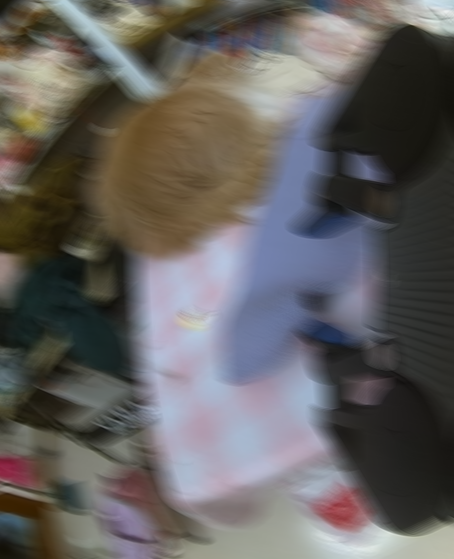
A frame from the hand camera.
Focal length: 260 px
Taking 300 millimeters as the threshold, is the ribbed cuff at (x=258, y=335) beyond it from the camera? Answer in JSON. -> {"result": false}
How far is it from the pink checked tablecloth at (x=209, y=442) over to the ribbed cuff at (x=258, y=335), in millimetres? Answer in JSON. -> {"result_mm": 83}
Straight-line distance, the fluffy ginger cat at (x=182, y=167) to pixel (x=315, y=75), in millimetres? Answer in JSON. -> {"result_mm": 467}
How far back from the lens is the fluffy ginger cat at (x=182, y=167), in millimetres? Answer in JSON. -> {"result_mm": 267}
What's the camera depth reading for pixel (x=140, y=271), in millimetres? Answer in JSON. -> {"result_mm": 336}
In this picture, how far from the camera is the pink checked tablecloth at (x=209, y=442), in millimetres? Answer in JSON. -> {"result_mm": 150}
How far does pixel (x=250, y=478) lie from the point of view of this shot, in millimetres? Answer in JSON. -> {"result_mm": 122}
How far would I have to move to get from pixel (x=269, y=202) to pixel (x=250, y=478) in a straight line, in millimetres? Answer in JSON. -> {"result_mm": 233}
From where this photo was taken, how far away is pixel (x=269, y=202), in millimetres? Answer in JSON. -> {"result_mm": 249}
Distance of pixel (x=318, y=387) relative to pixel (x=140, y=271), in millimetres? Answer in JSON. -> {"result_mm": 278}
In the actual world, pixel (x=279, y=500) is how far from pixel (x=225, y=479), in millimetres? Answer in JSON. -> {"result_mm": 791}
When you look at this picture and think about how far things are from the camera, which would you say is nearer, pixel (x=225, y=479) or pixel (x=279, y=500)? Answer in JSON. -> {"result": "pixel (x=225, y=479)"}
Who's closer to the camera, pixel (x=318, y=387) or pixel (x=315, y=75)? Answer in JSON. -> {"result": "pixel (x=318, y=387)"}
